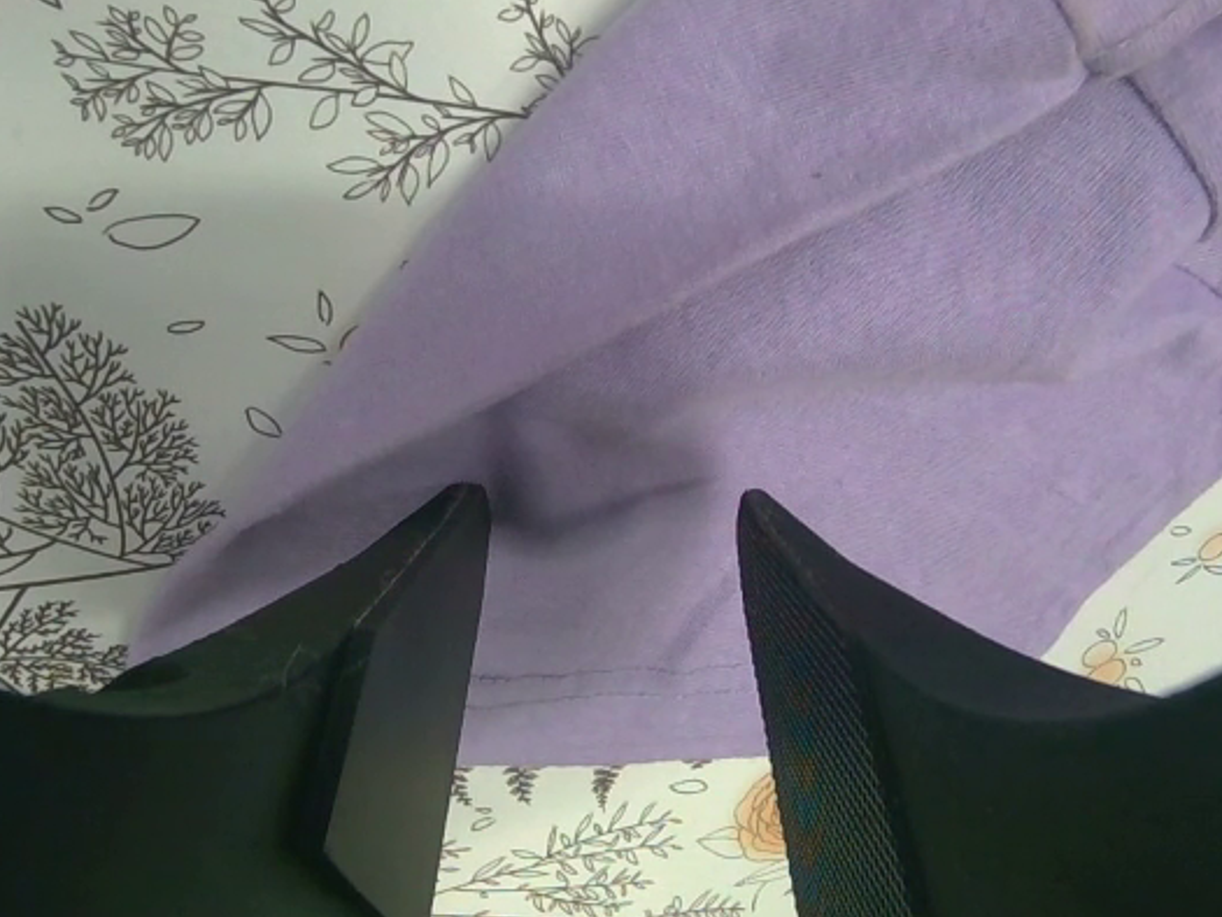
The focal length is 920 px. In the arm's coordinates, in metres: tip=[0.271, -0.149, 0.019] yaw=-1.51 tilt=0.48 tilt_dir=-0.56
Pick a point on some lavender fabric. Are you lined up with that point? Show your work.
Lavender fabric: pixel (943, 224)
Where the gripper would land: (595, 488)
Offset right in the picture: about 0.053 m
Offset up in the picture: about 0.044 m
Picture right, in the arm's axes = (cos(yaw), sin(yaw)) = (cos(-1.51), sin(-1.51)) = (0.061, -0.998)
Picture up, in the arm's axes = (-sin(yaw), cos(yaw)) = (0.998, 0.061)
Move = offset right * picture right + offset up * picture up = 0.053 * (0.061, -0.998) + 0.044 * (0.998, 0.061) = (0.047, -0.050) m
Target = tip + move = (0.271, -0.149) + (0.047, -0.050) = (0.318, -0.199) m
Distance to move = sqrt(0.047^2 + (-0.050)^2) = 0.069 m
Lined up (within 0.02 m)? 0.069 >= 0.02, so no
